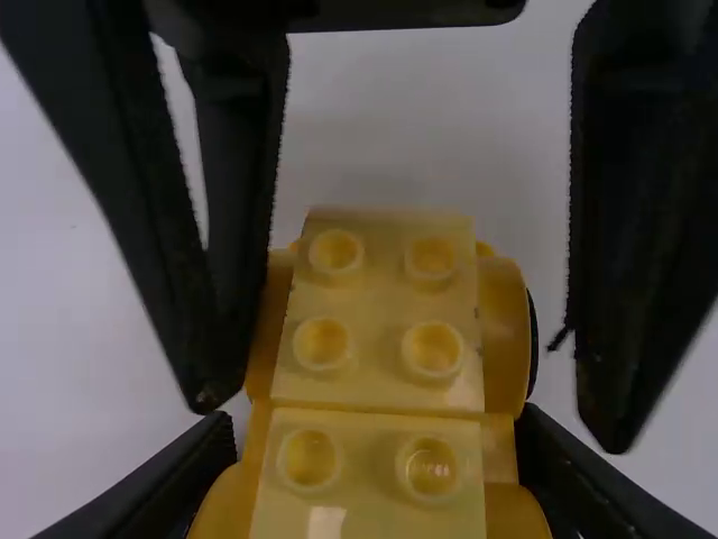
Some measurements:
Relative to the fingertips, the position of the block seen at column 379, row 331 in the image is higher.
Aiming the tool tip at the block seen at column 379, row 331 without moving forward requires 0.001m to the right and 0.032m up.
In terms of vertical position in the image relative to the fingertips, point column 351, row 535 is further down.
